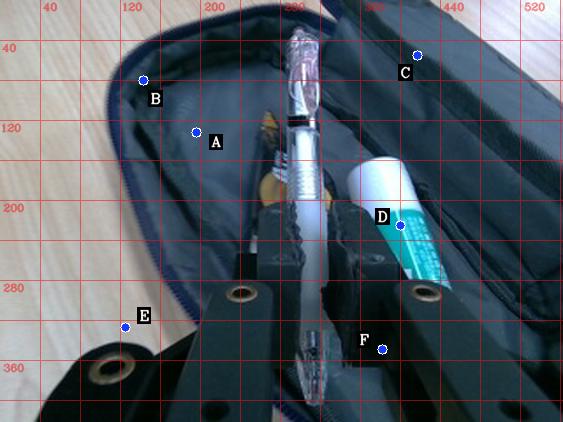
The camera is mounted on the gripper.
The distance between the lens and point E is 147 millimetres.
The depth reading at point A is 181 millimetres.
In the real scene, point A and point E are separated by 91 millimetres, point to point.
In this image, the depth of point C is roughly 165 millimetres.
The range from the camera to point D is 142 millimetres.
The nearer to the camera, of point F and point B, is point F.
